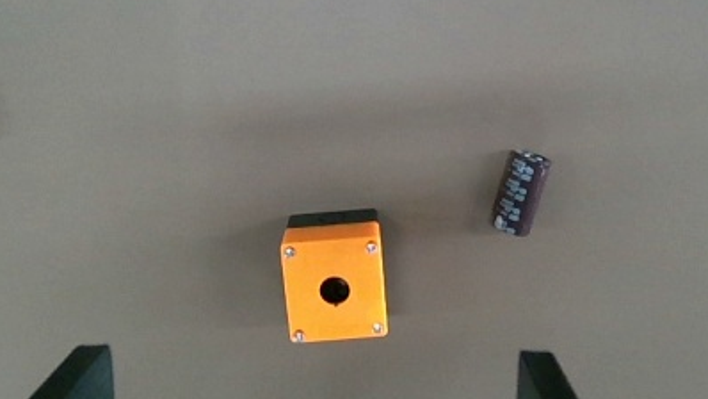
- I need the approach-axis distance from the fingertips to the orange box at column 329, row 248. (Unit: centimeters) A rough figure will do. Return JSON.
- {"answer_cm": 32}
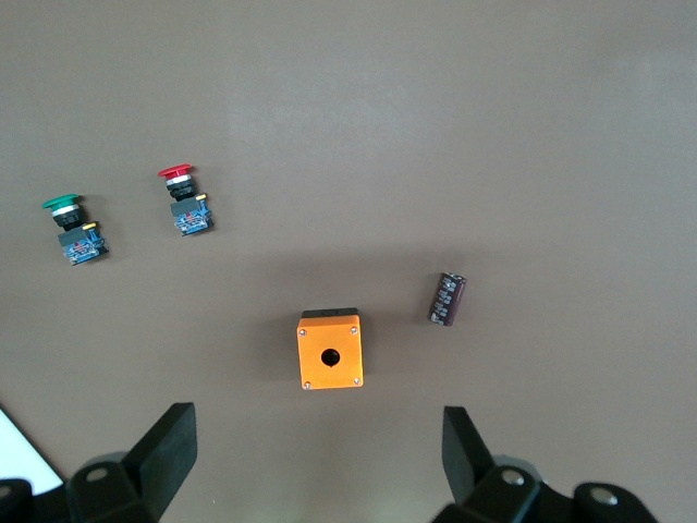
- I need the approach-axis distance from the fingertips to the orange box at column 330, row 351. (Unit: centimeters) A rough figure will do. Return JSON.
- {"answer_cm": 33}
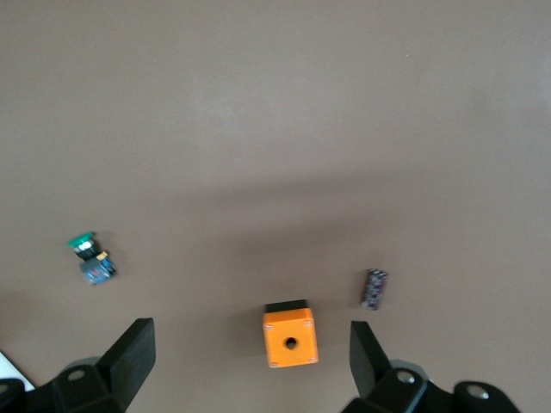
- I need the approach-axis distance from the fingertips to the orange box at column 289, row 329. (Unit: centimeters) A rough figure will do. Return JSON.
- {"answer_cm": 32}
